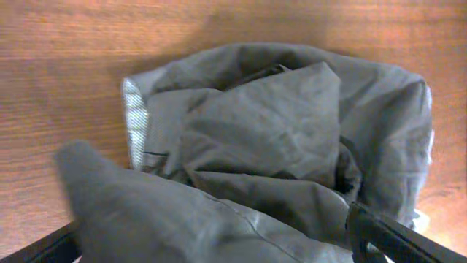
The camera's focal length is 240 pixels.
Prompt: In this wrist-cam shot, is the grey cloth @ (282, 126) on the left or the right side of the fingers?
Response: From what I can see, right.

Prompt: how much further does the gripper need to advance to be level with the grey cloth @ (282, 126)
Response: Still 5.1 in.

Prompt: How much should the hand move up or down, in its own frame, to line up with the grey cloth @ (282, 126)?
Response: Move 0.8 in down.

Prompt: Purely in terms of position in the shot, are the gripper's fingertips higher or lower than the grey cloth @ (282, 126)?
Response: The gripper's fingertips are lower in the shot.

